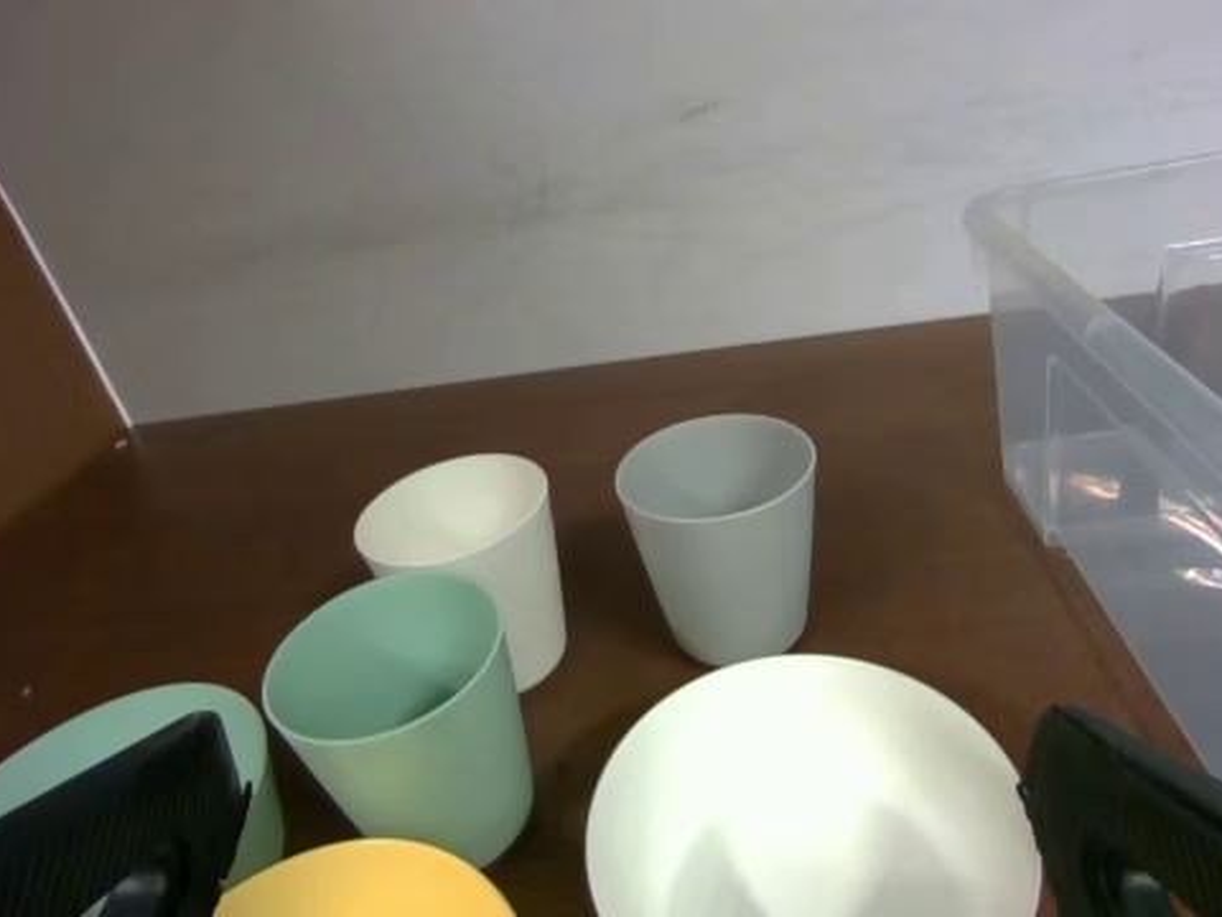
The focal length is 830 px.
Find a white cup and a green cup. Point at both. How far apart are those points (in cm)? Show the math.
White cup: pixel (462, 520), depth ≈ 36.8 cm
Green cup: pixel (393, 701), depth ≈ 30.6 cm
Gap in the image plane ≈ 6.4 cm
Depth gap = 36.8 − 30.6 = 6.2 cm
Distance = √(gap in the image plane² + depth gap²) = √(6.4² + 6.2²) = 8.9 cm
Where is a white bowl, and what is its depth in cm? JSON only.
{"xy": [805, 798], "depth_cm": 27.6}
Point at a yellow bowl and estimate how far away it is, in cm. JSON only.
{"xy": [375, 877], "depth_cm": 23.9}
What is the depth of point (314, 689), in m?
0.28
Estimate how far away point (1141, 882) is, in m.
0.08
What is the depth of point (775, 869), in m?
0.26
